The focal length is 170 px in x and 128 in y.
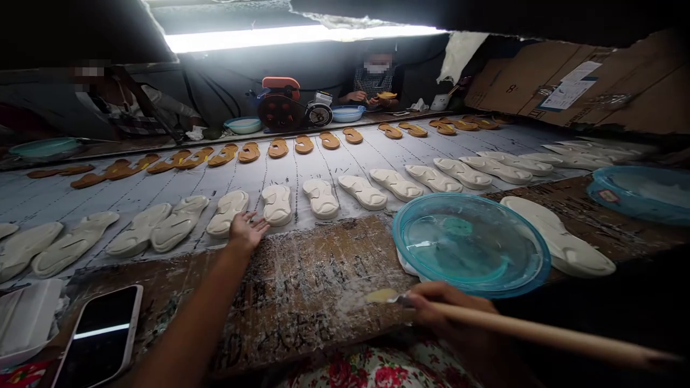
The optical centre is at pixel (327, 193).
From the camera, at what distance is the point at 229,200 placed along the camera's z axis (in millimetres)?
548

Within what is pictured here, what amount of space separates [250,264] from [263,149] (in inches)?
28.91

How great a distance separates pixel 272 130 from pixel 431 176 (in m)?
0.876

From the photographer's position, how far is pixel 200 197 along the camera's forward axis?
55.8 cm

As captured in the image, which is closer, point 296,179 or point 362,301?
point 362,301

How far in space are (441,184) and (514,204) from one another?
0.171m

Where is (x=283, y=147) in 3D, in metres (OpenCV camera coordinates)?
(-0.226, -0.312, 0.875)

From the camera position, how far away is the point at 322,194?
21.10 inches

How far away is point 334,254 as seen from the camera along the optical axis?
36.4 centimetres

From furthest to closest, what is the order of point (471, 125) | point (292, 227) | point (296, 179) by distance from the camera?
point (471, 125), point (296, 179), point (292, 227)

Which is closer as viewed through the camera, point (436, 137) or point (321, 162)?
point (321, 162)

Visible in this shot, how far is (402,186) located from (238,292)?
53.1 cm

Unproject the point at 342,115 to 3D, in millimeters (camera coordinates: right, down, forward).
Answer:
(87, -645, 1064)

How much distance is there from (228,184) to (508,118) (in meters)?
1.569

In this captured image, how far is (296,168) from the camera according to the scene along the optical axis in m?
0.725

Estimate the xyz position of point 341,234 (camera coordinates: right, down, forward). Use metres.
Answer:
(0.030, 0.125, 0.401)

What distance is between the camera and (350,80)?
44.44 inches

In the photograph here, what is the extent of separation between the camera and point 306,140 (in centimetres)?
94.2

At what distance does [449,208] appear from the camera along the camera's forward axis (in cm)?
38.5

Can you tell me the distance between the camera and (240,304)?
0.303 metres

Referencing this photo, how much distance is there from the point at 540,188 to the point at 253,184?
92.3cm

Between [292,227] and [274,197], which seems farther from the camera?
[274,197]

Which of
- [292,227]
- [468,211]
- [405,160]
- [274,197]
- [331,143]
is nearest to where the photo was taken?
[468,211]
